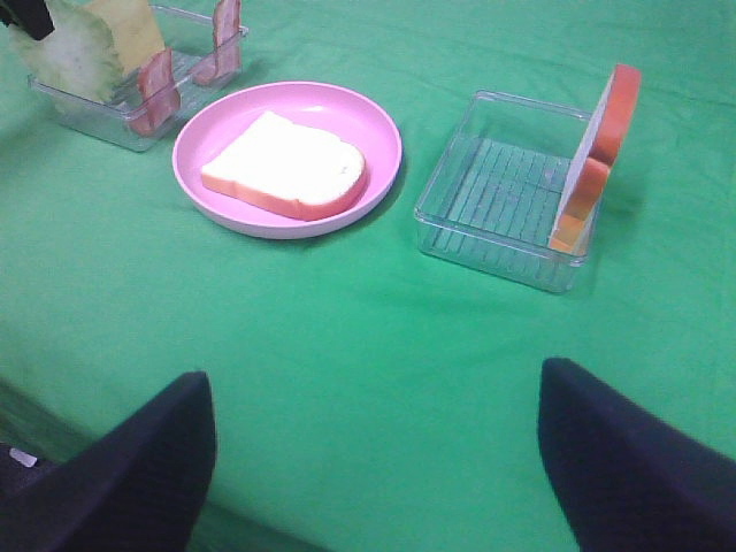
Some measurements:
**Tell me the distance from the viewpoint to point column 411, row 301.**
I'd say 44.3 centimeters.

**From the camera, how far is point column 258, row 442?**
The camera is 37.0 centimeters from point column 258, row 442.

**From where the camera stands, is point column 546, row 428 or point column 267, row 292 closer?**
Point column 546, row 428 is closest.

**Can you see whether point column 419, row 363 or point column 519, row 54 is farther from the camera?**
Farther: point column 519, row 54

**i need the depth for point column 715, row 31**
Close to 72.4 centimeters.

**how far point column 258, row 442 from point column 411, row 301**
Just about 15.2 centimeters.

